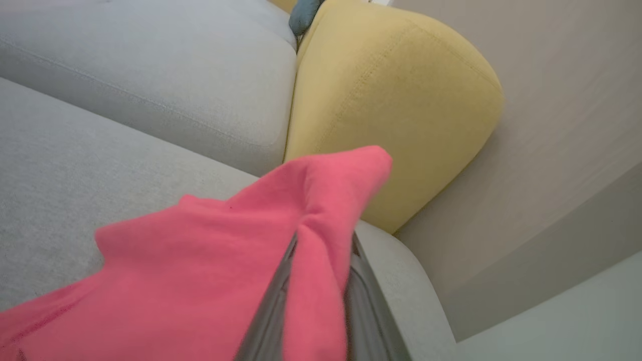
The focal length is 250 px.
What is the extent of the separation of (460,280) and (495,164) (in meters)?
0.230

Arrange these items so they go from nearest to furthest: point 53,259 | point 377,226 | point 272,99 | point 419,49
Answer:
point 53,259
point 419,49
point 377,226
point 272,99

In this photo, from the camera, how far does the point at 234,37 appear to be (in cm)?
83.7

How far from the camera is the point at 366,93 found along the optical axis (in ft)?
1.293

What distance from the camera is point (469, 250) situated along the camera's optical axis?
457mm

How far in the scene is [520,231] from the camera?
1.279 ft

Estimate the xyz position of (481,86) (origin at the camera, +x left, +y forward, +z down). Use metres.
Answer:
(-0.264, 0.399, -0.186)

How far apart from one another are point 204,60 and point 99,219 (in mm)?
516

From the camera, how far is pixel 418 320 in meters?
0.331

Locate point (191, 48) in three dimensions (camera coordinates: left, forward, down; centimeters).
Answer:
(31.3, 58.7, -36.8)

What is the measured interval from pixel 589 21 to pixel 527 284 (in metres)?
0.457

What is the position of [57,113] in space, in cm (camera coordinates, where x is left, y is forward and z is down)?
(31.0, 27.5, -10.3)

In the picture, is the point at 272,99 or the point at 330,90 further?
the point at 272,99

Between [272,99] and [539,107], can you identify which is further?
[272,99]

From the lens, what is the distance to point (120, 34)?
0.481 m

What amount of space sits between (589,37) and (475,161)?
26.3 centimetres

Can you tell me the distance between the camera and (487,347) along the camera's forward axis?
1.431 feet

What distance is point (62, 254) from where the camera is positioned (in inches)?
6.86

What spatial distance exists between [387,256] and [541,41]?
1.700ft

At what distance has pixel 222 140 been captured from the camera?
1.585 feet

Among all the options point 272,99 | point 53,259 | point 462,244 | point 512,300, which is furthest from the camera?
point 272,99

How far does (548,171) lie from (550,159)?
0.83 inches

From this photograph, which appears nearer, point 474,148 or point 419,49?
point 419,49
